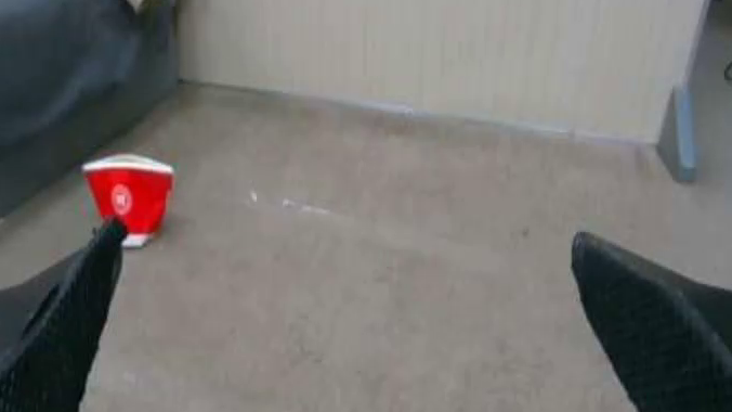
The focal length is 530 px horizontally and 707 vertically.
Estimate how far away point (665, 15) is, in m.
1.054
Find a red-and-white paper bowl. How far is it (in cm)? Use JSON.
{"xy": [129, 196], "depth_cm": 87.3}
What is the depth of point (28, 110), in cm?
92.6
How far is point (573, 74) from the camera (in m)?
1.143
